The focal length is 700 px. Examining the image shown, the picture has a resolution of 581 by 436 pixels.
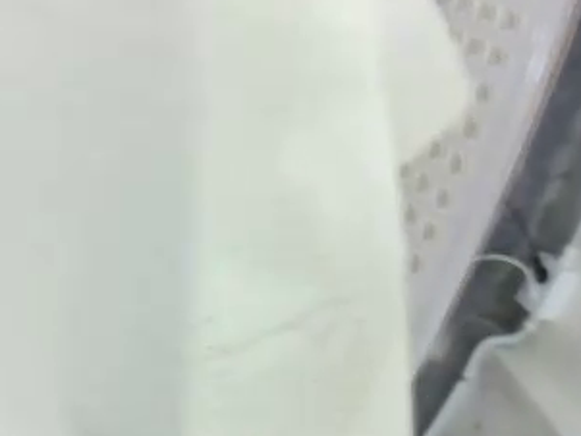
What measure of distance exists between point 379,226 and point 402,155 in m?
0.028

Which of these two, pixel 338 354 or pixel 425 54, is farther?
pixel 338 354

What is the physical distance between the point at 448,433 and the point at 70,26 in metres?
1.606

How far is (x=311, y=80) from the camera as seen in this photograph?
0.768ft

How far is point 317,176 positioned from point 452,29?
2.75 inches

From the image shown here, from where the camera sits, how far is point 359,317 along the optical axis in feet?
0.827

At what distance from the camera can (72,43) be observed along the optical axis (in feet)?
0.660

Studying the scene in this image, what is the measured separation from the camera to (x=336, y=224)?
25.7 cm

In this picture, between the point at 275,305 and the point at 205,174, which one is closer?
the point at 205,174

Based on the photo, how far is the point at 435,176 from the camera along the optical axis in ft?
0.741

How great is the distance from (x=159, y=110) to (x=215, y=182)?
3.3cm

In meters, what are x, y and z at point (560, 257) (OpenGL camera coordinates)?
(0.604, -0.072, -1.490)

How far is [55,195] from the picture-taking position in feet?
0.705

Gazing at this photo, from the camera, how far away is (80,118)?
21.0cm

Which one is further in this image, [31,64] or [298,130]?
[298,130]

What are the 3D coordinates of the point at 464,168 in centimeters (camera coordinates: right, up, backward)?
(5.4, 1.6, -21.4)

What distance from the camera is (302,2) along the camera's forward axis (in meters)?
0.225
